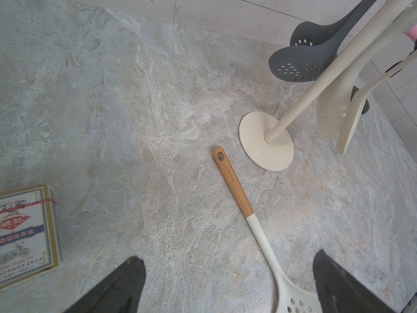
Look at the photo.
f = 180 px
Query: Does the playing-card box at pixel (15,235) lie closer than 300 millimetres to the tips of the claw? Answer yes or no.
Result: yes
